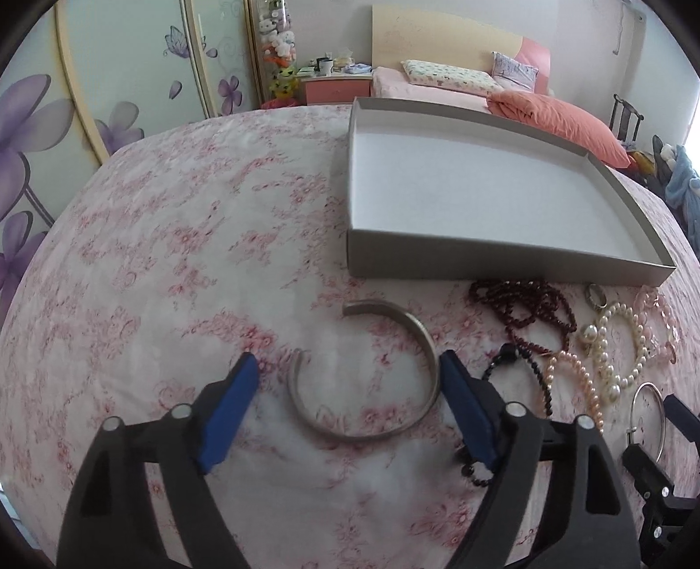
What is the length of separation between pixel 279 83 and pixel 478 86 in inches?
54.12

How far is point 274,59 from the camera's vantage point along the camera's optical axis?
4.561 ft

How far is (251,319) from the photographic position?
0.438ft

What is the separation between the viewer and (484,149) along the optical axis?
0.240 metres

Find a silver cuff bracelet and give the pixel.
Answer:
[358,437]

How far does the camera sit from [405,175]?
0.203 meters

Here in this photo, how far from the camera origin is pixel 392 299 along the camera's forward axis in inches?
5.53

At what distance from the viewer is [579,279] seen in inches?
5.41

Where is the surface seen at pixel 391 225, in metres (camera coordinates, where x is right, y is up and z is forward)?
(0.026, 0.038, 0.170)

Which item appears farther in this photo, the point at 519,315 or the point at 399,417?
the point at 519,315

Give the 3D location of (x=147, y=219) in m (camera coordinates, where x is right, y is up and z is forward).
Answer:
(-0.177, 0.058, 0.186)

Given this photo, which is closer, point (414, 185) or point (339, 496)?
point (339, 496)

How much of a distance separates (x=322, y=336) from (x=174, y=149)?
0.320m

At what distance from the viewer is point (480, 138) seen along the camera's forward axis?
24.9 centimetres

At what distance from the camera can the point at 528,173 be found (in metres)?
0.221

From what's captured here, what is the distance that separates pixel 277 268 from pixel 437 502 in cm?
14.5

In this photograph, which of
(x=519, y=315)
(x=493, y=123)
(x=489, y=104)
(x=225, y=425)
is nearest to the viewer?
(x=225, y=425)

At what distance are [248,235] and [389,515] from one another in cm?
17.5
